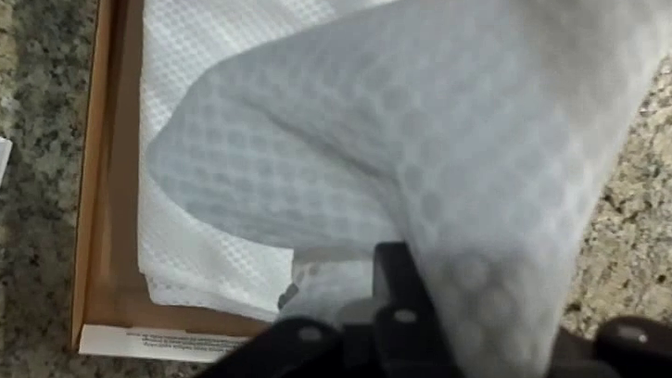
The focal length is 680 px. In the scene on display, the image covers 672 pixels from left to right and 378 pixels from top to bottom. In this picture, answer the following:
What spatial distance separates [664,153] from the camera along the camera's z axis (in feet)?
1.949

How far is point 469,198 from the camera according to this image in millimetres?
133

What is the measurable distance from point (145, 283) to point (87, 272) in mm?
42

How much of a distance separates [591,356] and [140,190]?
1.229 feet

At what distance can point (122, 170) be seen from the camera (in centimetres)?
46.0

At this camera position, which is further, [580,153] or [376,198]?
[376,198]

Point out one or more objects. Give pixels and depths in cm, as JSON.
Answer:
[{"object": "towel", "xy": [450, 115], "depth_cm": 14.0}]

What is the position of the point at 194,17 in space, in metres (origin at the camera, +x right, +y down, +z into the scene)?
(-0.088, -0.106, 0.424)

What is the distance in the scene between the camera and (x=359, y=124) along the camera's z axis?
0.152m

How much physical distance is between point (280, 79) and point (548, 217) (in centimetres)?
7.2

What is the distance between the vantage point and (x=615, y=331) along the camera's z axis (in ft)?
0.406

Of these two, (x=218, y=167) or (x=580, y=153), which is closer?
(x=580, y=153)

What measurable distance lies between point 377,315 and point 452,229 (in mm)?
23

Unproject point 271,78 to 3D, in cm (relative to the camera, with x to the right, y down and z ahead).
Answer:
(-1.6, -2.7, 16.7)

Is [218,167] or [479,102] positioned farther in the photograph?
[218,167]

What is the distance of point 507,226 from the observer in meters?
0.129

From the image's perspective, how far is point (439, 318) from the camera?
5.13 inches

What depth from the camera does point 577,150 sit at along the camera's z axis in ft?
0.436
